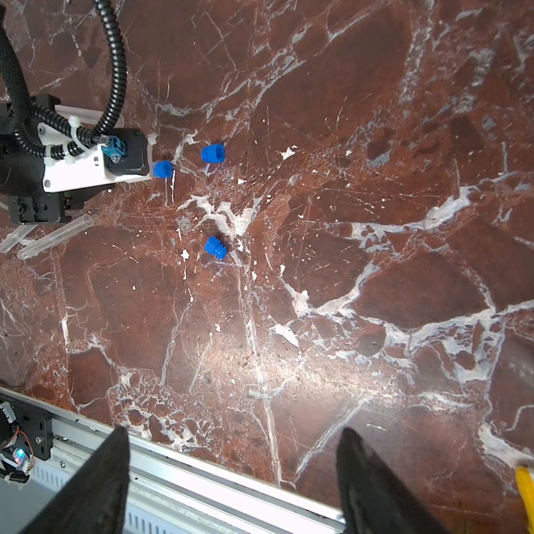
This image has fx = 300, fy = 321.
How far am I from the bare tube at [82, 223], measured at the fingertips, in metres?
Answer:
0.354 metres
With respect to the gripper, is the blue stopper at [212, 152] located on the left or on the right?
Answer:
left
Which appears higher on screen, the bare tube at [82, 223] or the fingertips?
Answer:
the bare tube at [82, 223]
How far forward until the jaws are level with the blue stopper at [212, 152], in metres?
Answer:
0.242 metres
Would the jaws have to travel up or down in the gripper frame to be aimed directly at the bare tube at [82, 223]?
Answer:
down
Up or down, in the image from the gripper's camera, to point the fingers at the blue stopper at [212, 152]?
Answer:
up
